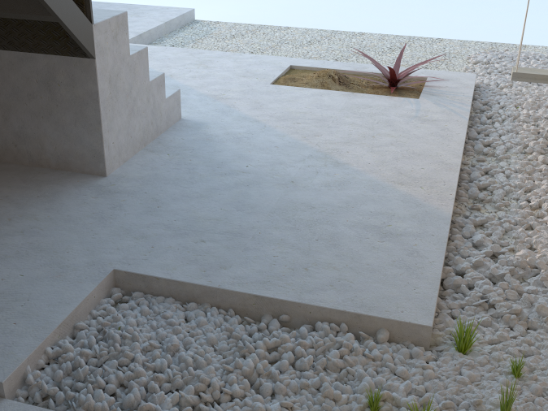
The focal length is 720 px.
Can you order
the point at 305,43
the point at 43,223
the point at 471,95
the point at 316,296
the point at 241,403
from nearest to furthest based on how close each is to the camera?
the point at 241,403, the point at 316,296, the point at 43,223, the point at 471,95, the point at 305,43

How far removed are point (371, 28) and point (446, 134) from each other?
6.56m

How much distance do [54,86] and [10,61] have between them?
24 cm

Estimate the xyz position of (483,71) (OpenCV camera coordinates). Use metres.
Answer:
(1.63, -1.04, 5.69)

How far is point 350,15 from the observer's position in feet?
36.5

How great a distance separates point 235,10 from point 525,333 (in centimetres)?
964

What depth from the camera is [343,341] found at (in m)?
2.41

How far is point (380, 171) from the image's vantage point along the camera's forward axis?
143 inches

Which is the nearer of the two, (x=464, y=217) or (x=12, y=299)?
(x=12, y=299)

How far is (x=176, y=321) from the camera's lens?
254cm

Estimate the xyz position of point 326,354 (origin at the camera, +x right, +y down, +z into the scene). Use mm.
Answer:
(176, 502, 2401)

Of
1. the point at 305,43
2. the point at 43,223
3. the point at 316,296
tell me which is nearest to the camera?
the point at 316,296

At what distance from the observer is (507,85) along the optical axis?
5.38 meters

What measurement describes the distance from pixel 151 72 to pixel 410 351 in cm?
230

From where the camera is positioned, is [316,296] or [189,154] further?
[189,154]

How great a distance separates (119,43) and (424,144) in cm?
171

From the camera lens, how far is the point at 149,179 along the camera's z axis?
3480 mm

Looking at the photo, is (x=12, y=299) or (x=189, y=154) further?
(x=189, y=154)

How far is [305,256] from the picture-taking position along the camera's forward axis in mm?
2834

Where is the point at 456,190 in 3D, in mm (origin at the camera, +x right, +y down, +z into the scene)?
(901, -73, 3579)

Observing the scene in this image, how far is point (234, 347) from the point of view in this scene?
243cm

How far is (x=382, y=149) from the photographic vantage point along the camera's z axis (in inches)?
154

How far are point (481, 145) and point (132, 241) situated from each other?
2.24 meters
